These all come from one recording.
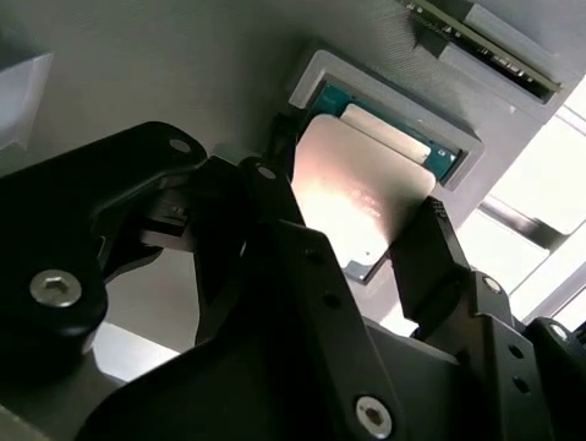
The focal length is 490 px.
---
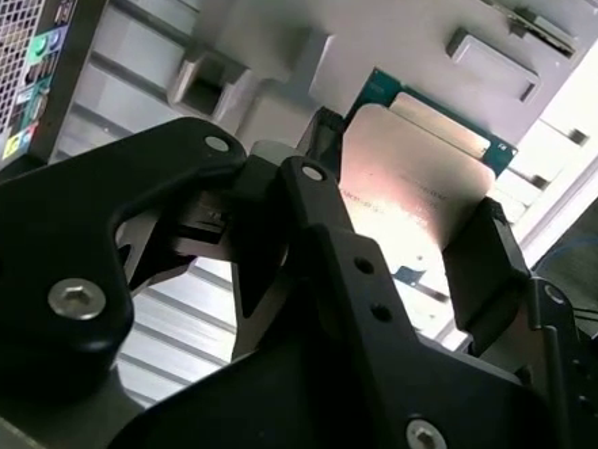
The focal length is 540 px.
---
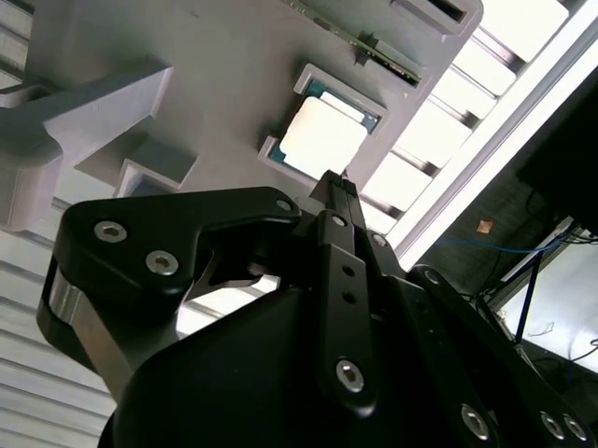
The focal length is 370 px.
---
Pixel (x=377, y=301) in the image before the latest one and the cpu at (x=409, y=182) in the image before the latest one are 7.2 cm apart.
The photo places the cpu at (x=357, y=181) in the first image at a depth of 14.4 cm.
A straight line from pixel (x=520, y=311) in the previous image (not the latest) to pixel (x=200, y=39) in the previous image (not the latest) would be 28.2 cm long.
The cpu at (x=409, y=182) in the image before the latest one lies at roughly 14.6 cm from the camera.
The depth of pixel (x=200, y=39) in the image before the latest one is 33.7 cm.
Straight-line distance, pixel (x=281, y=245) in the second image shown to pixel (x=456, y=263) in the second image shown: 6.2 cm.
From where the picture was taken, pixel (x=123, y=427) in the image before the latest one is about 6.7 cm away.
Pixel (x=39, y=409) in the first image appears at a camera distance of 5.9 cm.
